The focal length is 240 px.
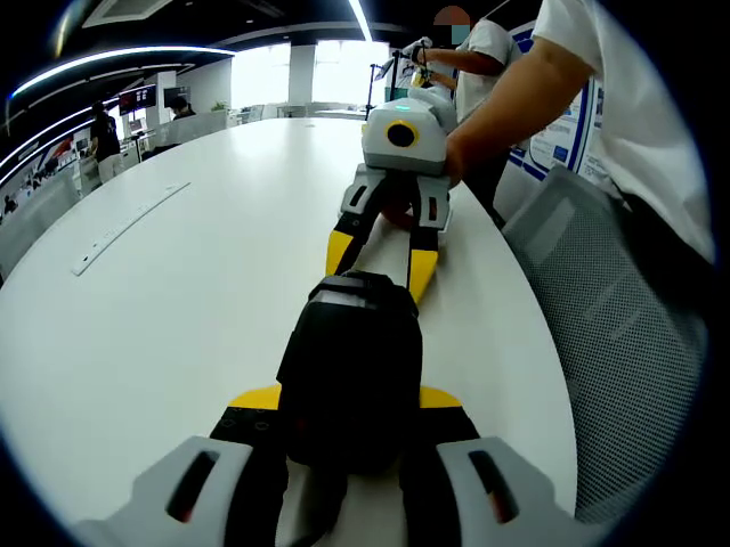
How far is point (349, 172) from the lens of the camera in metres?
0.437

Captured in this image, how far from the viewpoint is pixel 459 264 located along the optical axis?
24.2 cm

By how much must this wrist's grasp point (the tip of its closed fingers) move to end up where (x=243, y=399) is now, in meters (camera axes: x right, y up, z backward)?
(-0.052, 0.007, 0.029)

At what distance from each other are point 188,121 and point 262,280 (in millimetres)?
2027

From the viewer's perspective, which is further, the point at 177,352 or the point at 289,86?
the point at 289,86

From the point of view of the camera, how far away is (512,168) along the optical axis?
70.42 inches

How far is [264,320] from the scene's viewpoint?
0.165 metres

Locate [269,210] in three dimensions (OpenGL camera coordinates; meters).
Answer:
(-0.113, 0.090, -0.292)

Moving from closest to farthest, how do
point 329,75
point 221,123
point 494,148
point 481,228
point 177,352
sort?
point 177,352, point 494,148, point 481,228, point 221,123, point 329,75

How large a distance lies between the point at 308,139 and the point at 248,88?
18.423 feet

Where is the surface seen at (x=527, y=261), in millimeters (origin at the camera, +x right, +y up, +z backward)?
(239, 24, -274)

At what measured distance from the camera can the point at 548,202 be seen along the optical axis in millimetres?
252

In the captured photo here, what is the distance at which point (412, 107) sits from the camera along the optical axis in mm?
159

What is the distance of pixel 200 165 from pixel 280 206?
15.28 inches

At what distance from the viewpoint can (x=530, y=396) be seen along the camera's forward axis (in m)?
0.131

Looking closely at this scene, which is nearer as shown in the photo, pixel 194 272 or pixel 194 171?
pixel 194 272

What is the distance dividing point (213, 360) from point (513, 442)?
0.681 ft

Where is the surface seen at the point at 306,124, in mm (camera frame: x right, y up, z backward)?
(-269, 833, -1093)

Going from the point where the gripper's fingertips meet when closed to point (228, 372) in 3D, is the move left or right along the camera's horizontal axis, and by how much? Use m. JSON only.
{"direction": "left", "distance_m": 0.085}

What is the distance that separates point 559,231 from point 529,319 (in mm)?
145

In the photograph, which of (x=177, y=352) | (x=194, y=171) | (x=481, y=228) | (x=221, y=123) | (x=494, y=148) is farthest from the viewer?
(x=221, y=123)

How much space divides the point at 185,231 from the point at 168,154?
0.826 metres

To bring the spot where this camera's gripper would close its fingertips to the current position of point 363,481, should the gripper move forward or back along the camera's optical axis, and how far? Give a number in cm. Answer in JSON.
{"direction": "back", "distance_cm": 2.2}

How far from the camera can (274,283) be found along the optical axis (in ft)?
0.638

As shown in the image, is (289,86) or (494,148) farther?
(289,86)

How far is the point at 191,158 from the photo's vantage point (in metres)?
0.539

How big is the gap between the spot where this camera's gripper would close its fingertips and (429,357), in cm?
6.3
